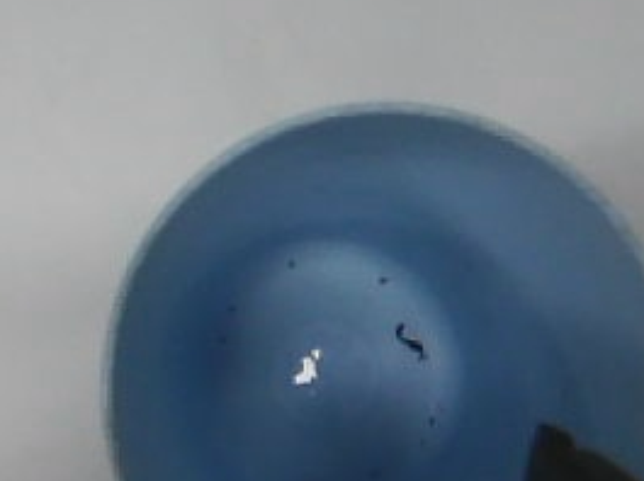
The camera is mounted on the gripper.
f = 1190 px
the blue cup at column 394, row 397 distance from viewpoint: 9.3 in
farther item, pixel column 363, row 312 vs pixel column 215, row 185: pixel column 363, row 312
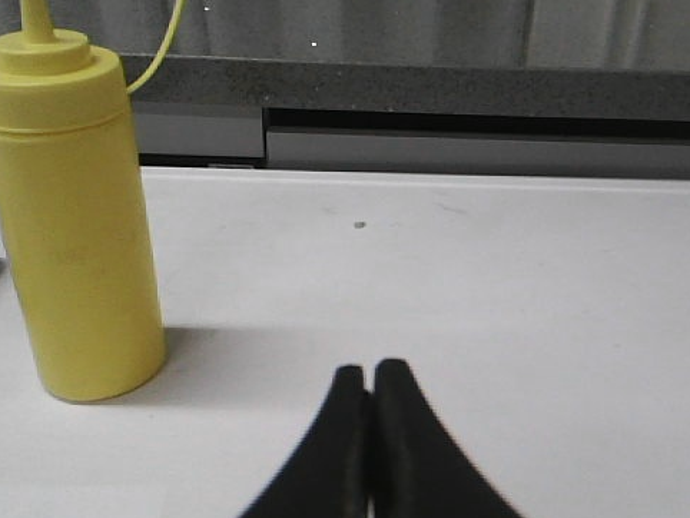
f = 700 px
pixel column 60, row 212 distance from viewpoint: 12.0 in
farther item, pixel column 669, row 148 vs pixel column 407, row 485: pixel column 669, row 148
